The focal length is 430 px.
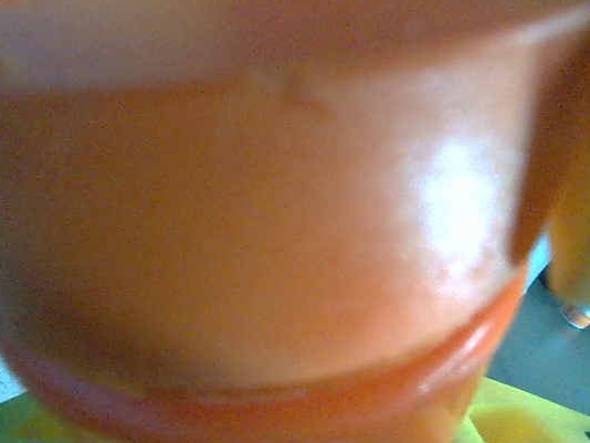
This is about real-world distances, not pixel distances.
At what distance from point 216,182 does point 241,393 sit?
0.025 metres

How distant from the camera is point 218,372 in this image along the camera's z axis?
48mm

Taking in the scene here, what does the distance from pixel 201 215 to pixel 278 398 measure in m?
0.023

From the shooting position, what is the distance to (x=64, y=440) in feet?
0.193

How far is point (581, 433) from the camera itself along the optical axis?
6.4 cm

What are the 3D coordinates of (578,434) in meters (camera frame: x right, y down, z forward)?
(0.041, 0.031, 0.064)

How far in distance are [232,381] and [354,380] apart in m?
0.014

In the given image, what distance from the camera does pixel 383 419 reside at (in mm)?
51

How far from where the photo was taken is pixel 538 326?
65.6 cm

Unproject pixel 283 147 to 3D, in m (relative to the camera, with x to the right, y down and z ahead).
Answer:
(-0.001, -0.007, 0.041)

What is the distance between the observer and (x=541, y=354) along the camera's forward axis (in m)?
0.606

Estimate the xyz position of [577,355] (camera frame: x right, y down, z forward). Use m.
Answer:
(0.410, 0.195, 0.638)

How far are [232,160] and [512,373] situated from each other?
1.999 ft

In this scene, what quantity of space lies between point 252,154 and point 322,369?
0.085ft

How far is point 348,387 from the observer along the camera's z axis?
0.050 m

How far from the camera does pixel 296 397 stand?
4.9 centimetres

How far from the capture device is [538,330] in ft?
2.118
